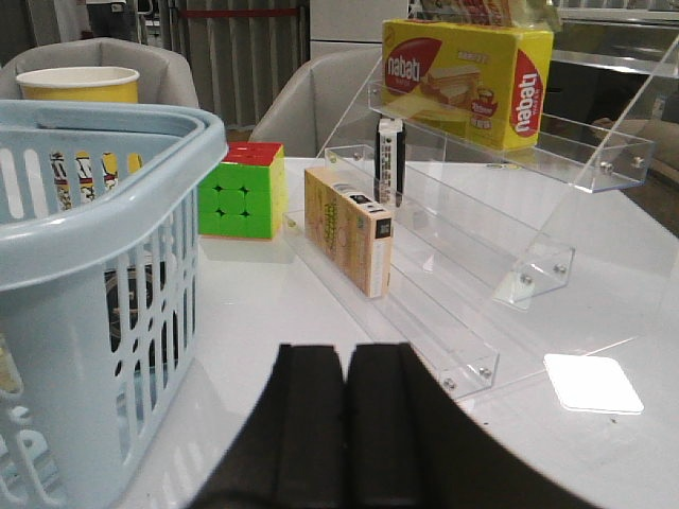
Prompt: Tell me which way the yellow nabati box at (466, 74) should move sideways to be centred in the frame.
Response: Left.

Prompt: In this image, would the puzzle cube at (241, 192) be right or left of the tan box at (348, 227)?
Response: Left.

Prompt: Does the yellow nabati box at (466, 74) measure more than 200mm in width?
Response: No.

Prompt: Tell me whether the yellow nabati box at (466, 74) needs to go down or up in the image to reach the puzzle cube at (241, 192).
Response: Down.

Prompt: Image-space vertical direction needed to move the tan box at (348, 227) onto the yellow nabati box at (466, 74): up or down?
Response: Up.

